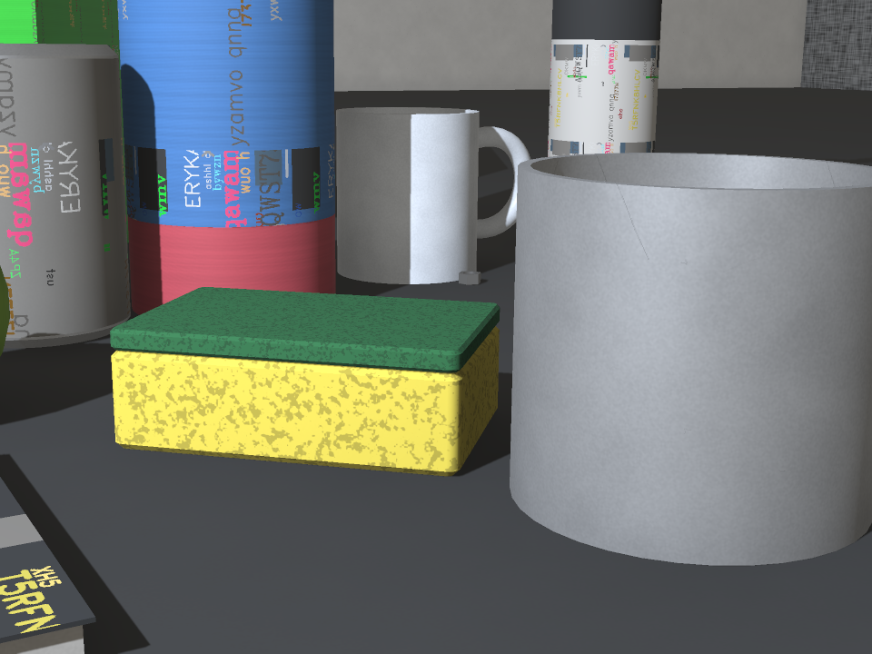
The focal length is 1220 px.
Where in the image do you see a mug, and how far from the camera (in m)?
[414, 193], 0.572 m

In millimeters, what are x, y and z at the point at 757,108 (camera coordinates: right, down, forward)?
(620, -422, 2354)

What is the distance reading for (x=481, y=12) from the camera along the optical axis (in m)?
3.152

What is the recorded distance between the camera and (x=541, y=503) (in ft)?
0.949

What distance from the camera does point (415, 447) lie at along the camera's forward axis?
320 millimetres

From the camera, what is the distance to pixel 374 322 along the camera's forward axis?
0.345m

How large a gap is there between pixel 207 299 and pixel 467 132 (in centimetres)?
23.9

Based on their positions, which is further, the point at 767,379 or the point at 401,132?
the point at 401,132

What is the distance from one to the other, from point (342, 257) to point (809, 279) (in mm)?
364

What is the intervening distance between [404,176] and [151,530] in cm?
31.3

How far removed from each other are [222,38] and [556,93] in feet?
0.842

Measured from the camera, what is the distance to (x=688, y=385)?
0.260 m

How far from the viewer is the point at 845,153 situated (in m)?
1.353

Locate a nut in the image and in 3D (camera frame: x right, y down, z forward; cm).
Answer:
[470,278], at (1.6, -2.3, 58.0)

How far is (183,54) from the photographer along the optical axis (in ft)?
1.537

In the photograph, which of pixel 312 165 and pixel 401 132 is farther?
pixel 401 132

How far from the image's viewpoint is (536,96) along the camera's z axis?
110.23 inches

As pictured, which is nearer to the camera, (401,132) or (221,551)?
(221,551)

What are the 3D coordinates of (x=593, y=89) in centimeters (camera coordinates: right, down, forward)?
(8.5, -12.8, 65.8)
